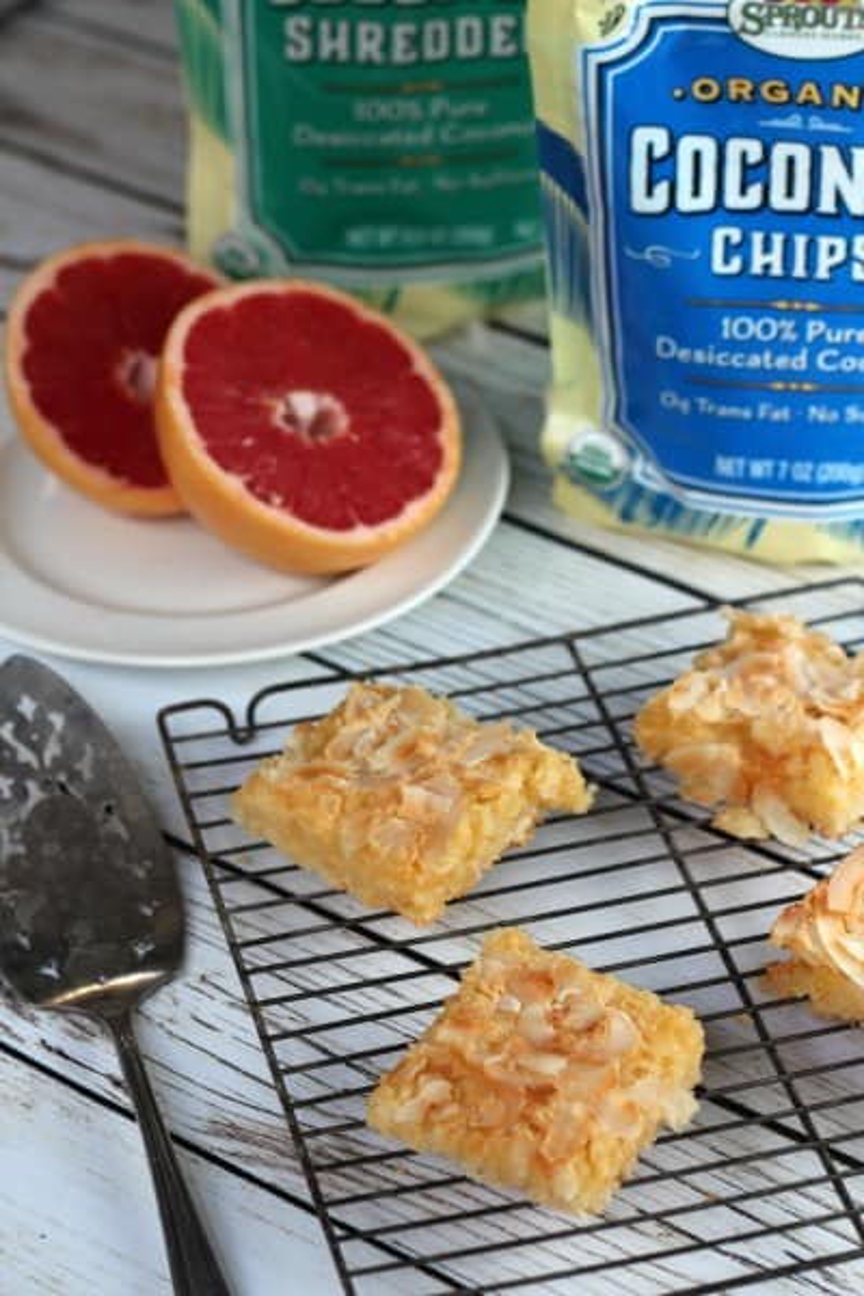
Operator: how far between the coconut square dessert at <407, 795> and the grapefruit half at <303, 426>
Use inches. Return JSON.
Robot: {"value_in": 6.3}
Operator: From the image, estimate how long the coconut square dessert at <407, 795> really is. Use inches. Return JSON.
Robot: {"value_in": 3.4}
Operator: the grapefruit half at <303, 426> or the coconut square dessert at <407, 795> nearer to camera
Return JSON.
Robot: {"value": "coconut square dessert"}
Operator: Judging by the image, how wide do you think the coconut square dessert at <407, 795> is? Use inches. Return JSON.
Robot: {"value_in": 2.3}
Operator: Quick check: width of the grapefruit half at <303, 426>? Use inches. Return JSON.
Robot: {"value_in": 3.6}
